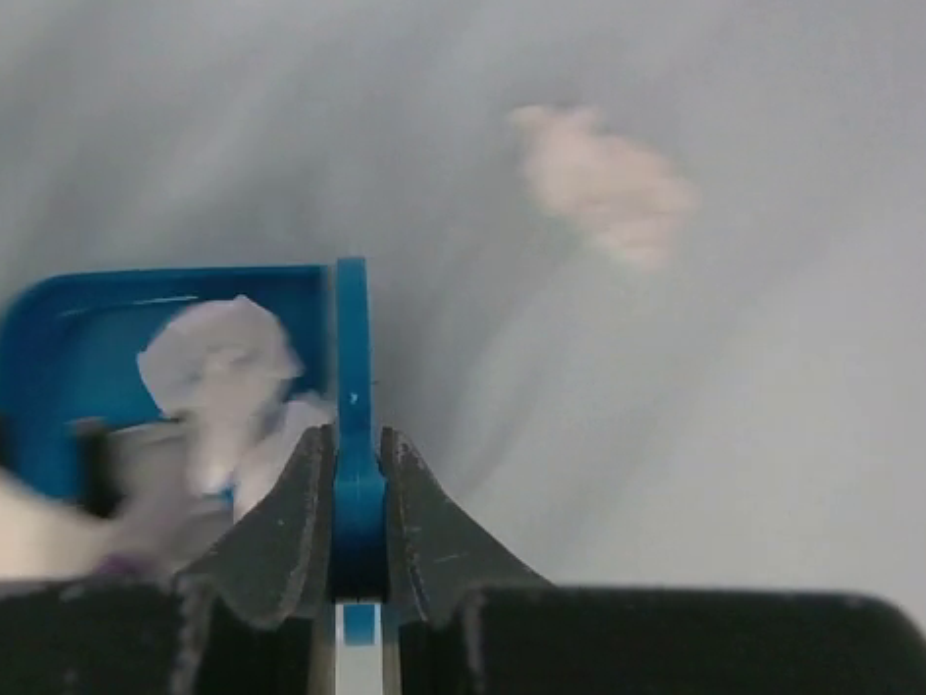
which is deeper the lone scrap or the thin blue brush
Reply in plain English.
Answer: As for the lone scrap and the thin blue brush, the farther away is the lone scrap.
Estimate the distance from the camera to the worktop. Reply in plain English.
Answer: The worktop sits 246 mm from the camera.
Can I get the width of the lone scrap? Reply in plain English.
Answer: The estimated width of the lone scrap is 37 mm.
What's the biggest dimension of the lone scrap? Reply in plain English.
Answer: The longest side of the lone scrap is approximately 69 mm.
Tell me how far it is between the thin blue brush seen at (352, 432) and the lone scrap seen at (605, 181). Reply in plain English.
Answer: Measured point to point, the thin blue brush and the lone scrap are 174 mm apart.
